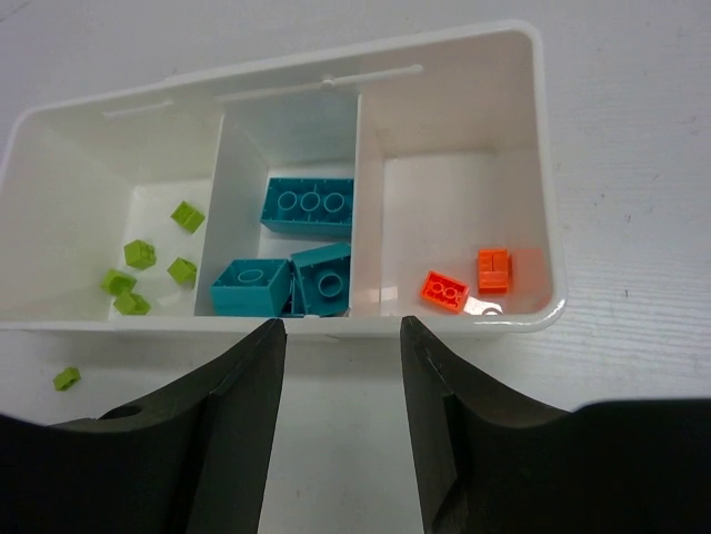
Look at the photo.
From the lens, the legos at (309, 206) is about 28 centimetres away.
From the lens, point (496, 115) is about 25 centimetres away.
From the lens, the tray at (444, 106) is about 24 centimetres away.
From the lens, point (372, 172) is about 26 centimetres away.
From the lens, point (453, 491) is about 7 centimetres away.
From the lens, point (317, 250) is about 23 centimetres away.
